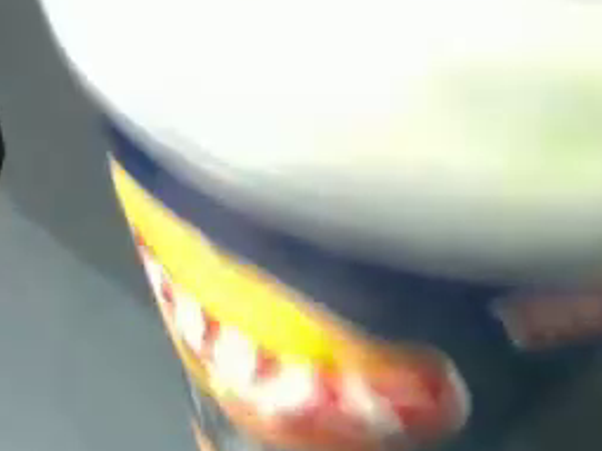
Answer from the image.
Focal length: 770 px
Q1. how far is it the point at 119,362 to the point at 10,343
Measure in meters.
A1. 0.037m

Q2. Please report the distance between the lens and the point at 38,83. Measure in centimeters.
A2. 31.6cm

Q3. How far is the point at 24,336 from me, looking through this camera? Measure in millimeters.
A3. 259mm

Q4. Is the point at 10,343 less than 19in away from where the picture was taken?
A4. yep

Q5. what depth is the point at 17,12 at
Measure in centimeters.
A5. 33.7cm

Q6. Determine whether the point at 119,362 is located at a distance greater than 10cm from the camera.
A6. yep

